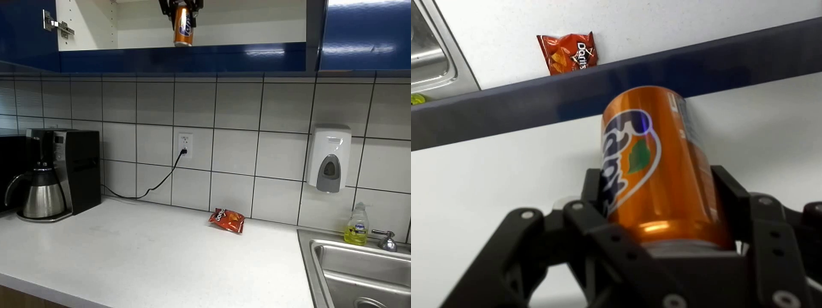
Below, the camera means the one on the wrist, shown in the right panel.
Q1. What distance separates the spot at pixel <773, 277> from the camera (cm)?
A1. 8.1cm

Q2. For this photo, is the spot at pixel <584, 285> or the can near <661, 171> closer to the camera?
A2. the spot at pixel <584, 285>

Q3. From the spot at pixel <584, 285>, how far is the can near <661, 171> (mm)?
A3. 54mm

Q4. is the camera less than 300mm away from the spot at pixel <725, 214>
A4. yes

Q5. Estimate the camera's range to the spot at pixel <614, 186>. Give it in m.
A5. 0.137m

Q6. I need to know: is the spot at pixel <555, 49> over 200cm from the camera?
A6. no

